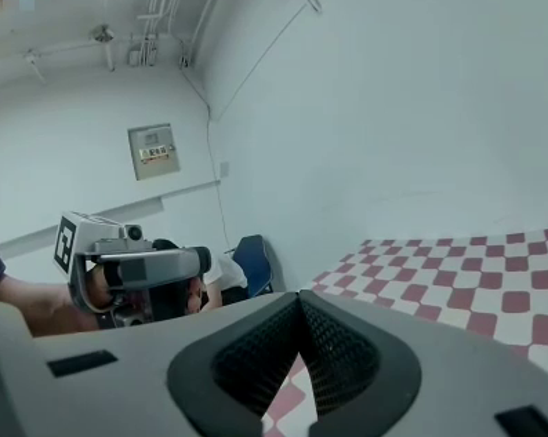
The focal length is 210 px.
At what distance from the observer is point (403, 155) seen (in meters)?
0.73

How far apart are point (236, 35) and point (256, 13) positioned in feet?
1.01

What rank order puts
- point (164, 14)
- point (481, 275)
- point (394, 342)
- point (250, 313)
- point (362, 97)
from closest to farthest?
point (394, 342) < point (250, 313) < point (481, 275) < point (362, 97) < point (164, 14)

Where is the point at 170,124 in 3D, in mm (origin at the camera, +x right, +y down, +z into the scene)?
(-1143, -975, 2012)

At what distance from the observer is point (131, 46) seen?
148.0 centimetres

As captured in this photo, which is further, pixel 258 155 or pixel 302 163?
pixel 258 155

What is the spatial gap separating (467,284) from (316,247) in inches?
40.17

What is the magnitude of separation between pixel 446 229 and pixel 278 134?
1137 mm

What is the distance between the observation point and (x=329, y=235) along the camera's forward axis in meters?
1.28

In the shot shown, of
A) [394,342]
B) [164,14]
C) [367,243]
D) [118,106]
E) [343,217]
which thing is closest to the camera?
[394,342]

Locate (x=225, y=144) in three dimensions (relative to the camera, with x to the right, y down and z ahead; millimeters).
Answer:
(-513, -759, 2052)

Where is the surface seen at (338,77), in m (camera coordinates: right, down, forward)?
(0.302, -0.674, 0.825)

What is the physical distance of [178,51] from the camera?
181.7 centimetres

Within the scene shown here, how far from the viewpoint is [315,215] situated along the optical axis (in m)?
1.32

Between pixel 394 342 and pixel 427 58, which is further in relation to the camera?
pixel 427 58

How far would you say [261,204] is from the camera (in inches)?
72.59

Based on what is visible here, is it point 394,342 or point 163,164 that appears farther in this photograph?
point 163,164

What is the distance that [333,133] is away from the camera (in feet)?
3.21

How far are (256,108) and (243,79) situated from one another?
0.30m

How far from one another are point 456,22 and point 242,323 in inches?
38.05

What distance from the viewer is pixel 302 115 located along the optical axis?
43.26 inches

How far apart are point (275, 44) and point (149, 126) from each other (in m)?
1.57

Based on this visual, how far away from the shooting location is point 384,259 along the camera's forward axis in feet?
2.55
